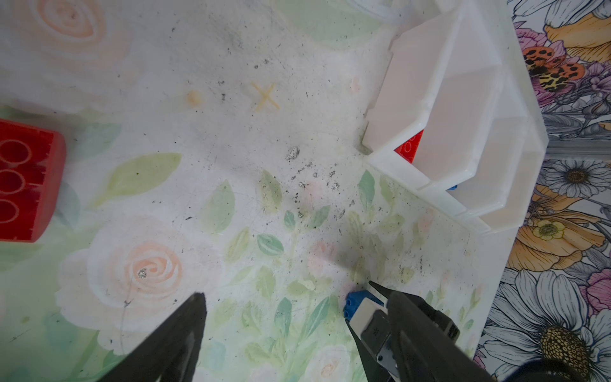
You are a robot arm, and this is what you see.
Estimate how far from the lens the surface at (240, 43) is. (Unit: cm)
It's roughly 18.8 centimeters from the lens.

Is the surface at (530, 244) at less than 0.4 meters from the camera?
No.

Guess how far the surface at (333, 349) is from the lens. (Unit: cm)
Looks like 29.9 centimeters.

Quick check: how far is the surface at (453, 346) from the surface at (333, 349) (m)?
Estimated: 0.288 meters.

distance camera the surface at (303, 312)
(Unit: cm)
It's roughly 26.4 centimeters from the lens.

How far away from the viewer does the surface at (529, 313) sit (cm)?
About 59.2 centimeters from the camera.

